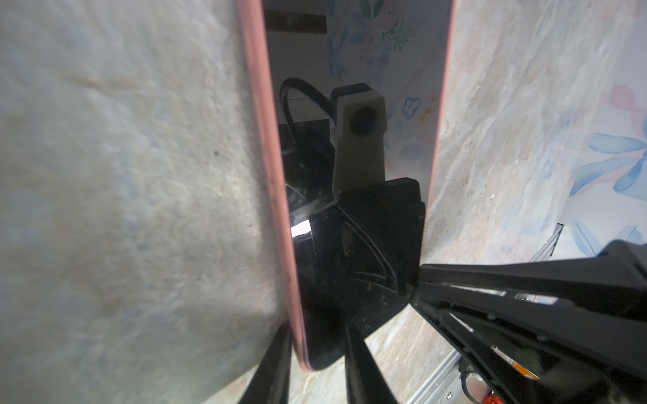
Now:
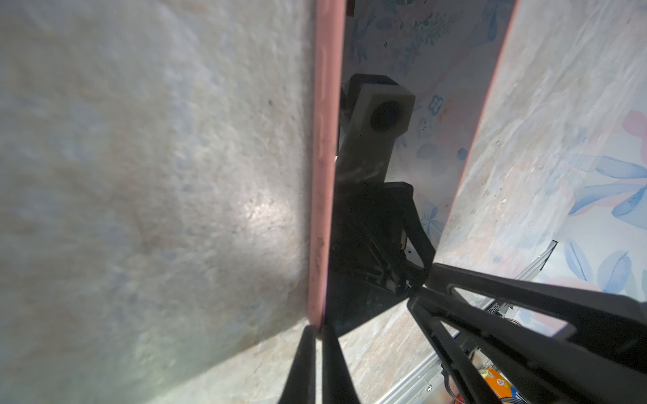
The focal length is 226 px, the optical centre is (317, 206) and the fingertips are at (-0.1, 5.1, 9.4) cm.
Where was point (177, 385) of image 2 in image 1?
out of view
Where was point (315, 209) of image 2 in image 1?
[279, 244]
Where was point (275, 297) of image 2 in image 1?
[256, 334]
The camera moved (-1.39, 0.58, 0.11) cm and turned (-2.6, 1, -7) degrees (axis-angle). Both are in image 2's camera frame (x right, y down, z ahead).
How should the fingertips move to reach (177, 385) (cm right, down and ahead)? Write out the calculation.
Same point in image 1: out of view, so can't triangulate
Depth ~ 7.8 cm
Right of the camera ~ -4.9 cm
Down from the camera ~ 5.8 cm
From the fingertips = (right, down, depth) - fingertips = (-4.9, 5.8, 7.8) - (-0.1, 5.1, 9.4) = (-4.8, 0.7, -1.6) cm
Between the fingers? maybe
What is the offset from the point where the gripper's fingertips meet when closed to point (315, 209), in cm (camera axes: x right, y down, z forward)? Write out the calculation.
Same point in image 1: (279, 244)
Lens distortion: small
Without the rotation = (279, 244) rotated by (2.6, -1, 7) degrees = (271, 229)
Parallax in x = 271 - 315 = -44 px
Pixels from centre = 271 - 317 = -46 px
Depth = (focal length * move right - pixels from centre * move ahead) / parallax = (226 * (-1.39) - (-46) * 0.11) / (-44) = (-314.14 - (-5.06)) / (-44) = -309.08 / (-44) = 7.0 cm
Right of the camera = (x - centre x) * depth / focal length = (315 - 317) * 7.0 / 226 = -0.1 cm
Down from the camera = (y - centre y) * depth / focal length = (209 - 206) * 7.0 / 226 = 0.1 cm
From the fingertips = (right, down, depth) - fingertips = (-0.1, 0.1, 7.0) - (-0.1, 5.1, 9.4) = (0.0, -5.0, -2.4) cm
Between the fingers? no
